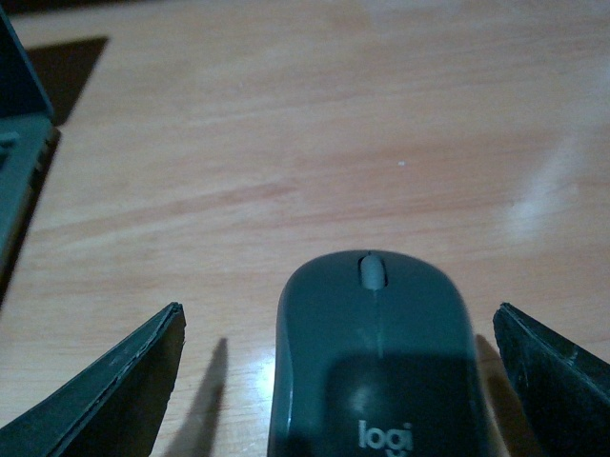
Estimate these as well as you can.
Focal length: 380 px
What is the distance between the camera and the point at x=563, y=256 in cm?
Roughly 15.0 centimetres.
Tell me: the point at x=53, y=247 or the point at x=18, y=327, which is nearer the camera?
The point at x=18, y=327.
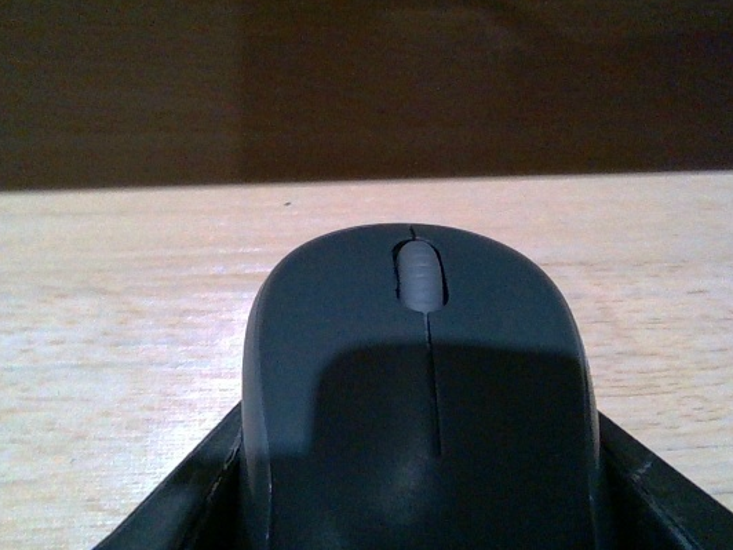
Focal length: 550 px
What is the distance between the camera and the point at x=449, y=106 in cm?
Roughly 14.3 centimetres.
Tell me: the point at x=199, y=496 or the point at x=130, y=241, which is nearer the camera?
The point at x=199, y=496.
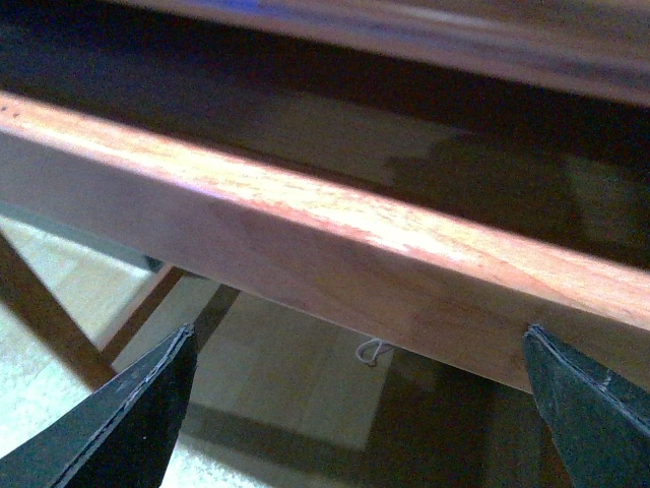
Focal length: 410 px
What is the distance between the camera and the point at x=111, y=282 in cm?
Roughly 91.3 centimetres.
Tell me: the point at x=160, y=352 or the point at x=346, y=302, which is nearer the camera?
The point at x=160, y=352.
